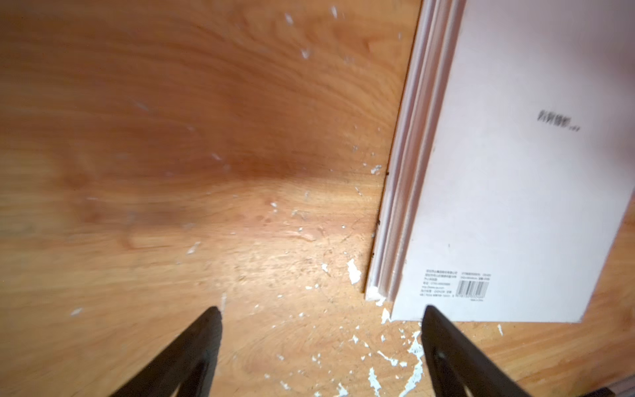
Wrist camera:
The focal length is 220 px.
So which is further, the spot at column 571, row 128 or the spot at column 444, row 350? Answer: the spot at column 571, row 128
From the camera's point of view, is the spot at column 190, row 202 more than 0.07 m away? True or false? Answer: true
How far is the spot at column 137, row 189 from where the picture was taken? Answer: 0.112 m
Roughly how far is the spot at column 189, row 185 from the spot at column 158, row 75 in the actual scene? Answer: 0.050 m
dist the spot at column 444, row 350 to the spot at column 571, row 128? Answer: 0.217 m
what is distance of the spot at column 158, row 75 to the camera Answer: 0.104 m
